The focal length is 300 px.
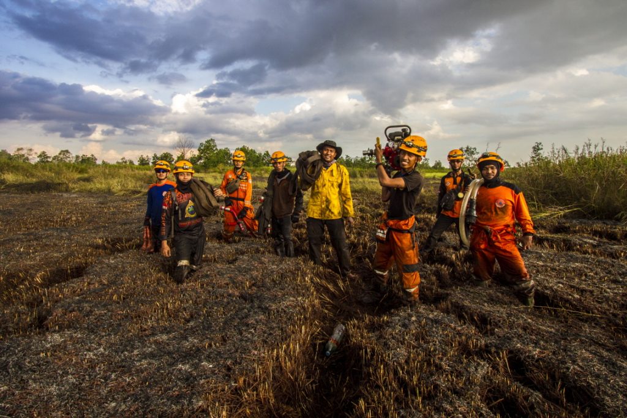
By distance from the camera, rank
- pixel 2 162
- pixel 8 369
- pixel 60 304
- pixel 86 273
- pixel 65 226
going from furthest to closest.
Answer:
1. pixel 2 162
2. pixel 65 226
3. pixel 86 273
4. pixel 60 304
5. pixel 8 369

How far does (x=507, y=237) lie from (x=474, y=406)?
7.45ft

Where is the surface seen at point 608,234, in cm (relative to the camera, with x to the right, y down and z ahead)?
(587, 50, 594)

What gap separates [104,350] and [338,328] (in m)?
2.17

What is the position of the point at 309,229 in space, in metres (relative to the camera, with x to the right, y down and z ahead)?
(-0.06, 0.34, 4.85)

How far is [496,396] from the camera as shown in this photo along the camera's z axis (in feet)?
7.23

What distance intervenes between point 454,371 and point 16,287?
546 centimetres

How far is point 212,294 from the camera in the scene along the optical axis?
383 cm

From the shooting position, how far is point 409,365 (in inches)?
97.6

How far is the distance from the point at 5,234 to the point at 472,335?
9.51 meters

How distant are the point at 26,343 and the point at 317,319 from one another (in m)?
2.74

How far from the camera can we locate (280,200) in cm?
578

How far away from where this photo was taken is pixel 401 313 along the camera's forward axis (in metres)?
3.30

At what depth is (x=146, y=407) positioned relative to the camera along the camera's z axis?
211 centimetres

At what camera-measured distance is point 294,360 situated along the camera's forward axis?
265cm

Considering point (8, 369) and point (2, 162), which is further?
point (2, 162)

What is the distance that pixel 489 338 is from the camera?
280 cm

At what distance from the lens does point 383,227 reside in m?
3.89

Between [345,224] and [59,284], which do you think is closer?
[59,284]

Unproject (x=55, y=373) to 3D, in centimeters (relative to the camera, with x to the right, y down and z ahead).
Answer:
(-204, 130, 237)

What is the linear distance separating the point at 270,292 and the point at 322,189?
176cm

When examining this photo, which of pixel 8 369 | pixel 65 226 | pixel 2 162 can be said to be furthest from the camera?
pixel 2 162
